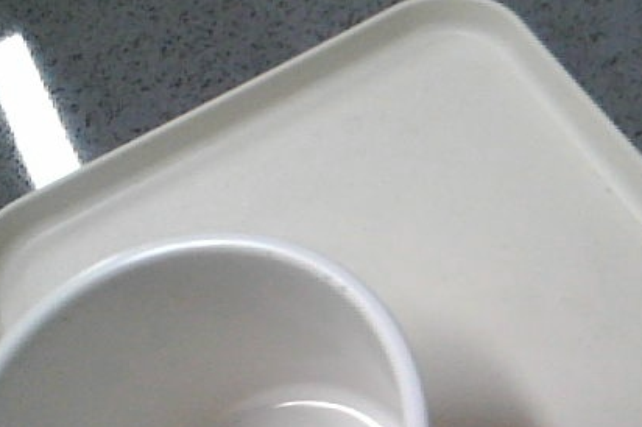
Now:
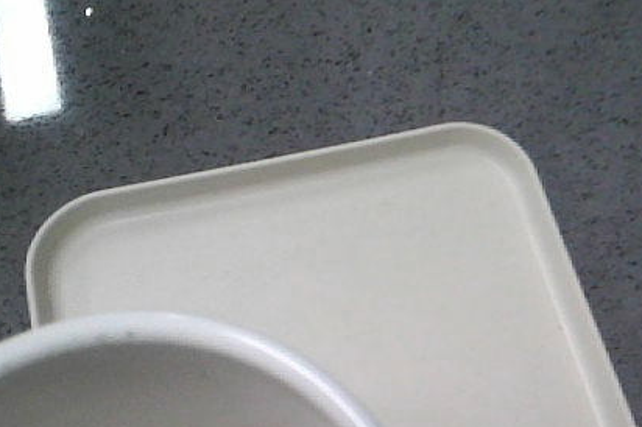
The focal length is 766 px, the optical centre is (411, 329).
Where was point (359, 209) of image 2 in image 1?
[324, 135]
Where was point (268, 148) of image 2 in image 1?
[205, 104]
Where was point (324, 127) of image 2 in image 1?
[264, 61]
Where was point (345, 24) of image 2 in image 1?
out of view
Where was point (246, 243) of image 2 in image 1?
[202, 211]
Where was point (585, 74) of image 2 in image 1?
out of view
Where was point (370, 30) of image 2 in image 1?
out of view
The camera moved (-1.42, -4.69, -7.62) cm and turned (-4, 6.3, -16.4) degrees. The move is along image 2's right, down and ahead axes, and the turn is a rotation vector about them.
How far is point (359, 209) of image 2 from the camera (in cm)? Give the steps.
In image 1: (324, 135)
Lens distortion: small
With the camera's turn undone = (324, 135) rotated by (4, -6.3, 16.4) degrees = (304, 45)
Parallax in y = 45 - 209 = -164 px
Pixels from centre = 45 - 329 = -284 px
Depth = (focal length * move down - pixels from centre * move ahead) / parallax = (766 * (-4.69) - (-284) * (-7.62)) / (-164) = (-3592.54 - 2164.08) / (-164) = -5756.62 / (-164) = 35.1 cm
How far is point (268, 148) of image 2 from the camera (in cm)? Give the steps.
In image 1: (205, 104)
Lens distortion: small
With the camera's turn undone = (205, 104) rotated by (4, -6.3, 16.4) degrees = (191, -28)
Parallax in y = -28 - 148 = -176 px
Pixels from centre = -28 - 329 = -357 px
Depth = (focal length * move down - pixels from centre * move ahead) / parallax = (766 * (-4.69) - (-357) * (-7.62)) / (-176) = (-3592.54 - 2720.34) / (-176) = -6312.88 / (-176) = 35.9 cm
